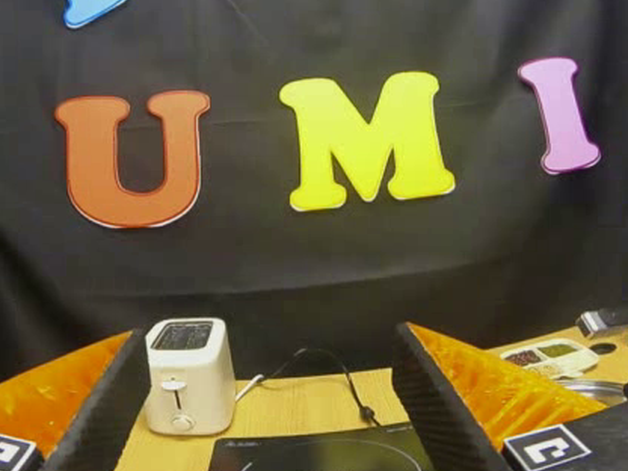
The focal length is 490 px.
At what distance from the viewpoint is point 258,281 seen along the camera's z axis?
0.939m

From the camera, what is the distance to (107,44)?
2.836ft

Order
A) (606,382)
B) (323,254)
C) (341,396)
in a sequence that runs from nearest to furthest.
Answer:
(606,382) → (341,396) → (323,254)

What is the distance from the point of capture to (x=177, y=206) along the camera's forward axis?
0.908 m

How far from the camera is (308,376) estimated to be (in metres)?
0.958

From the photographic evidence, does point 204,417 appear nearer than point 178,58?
Yes

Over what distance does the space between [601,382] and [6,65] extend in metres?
1.280

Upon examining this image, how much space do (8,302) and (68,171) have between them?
0.355 m

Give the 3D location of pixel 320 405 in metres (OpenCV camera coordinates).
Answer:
(0.016, 0.333, 0.782)

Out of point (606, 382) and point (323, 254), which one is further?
point (323, 254)

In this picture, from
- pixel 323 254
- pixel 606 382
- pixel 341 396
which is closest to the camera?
pixel 606 382

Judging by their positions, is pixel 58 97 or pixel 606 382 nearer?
pixel 606 382

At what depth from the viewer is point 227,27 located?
884mm

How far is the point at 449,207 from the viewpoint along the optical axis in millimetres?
964

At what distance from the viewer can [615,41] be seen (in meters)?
0.921

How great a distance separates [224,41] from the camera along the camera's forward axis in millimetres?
888

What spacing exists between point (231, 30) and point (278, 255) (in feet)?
1.725

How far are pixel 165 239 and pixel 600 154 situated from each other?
959 millimetres

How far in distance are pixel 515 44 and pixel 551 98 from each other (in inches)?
6.30

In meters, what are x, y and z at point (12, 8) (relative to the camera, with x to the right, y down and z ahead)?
(-0.677, -0.537, 0.806)

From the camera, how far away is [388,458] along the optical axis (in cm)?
52.7

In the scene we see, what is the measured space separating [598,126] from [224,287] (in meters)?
0.908

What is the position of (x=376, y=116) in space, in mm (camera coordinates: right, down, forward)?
(129, -266, 935)
